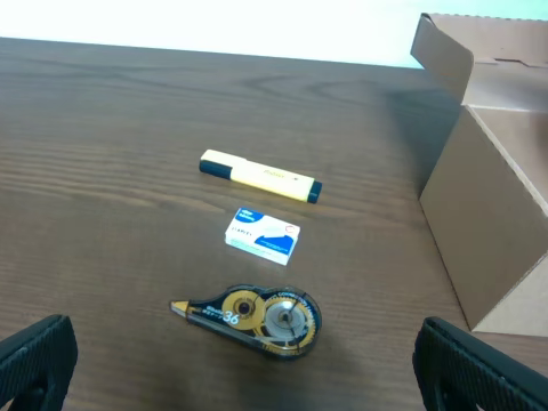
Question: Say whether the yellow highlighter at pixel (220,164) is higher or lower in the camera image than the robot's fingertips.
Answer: In the camera image, the yellow highlighter at pixel (220,164) appears higher than the robot's fingertips.

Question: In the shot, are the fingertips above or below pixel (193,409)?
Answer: In the shot, the fingertips are above pixel (193,409).

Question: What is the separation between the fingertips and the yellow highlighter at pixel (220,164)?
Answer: Around 26.6 cm to the yellow highlighter at pixel (220,164).

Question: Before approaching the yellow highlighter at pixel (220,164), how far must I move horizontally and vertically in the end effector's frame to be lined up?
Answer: The in-plane displacement from the gripper axis to the yellow highlighter at pixel (220,164) amounts to 2.0 cm left and 4.7 cm down.

